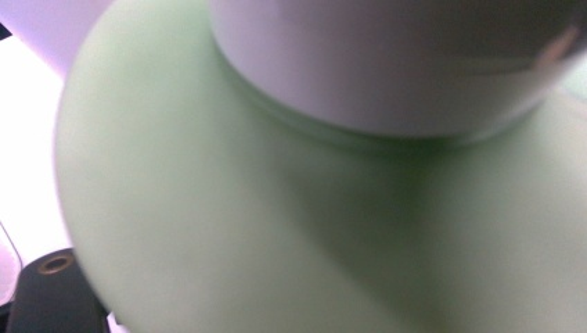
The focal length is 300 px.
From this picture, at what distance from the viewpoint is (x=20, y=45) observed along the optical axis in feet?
0.97

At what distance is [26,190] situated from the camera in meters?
0.23

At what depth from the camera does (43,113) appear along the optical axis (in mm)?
261

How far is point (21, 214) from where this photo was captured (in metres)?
0.22

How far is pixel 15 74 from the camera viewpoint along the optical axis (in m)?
0.28

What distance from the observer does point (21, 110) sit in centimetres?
26.1

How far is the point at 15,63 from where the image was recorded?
0.939 ft

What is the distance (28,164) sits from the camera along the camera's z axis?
0.24 meters

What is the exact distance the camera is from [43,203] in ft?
0.73
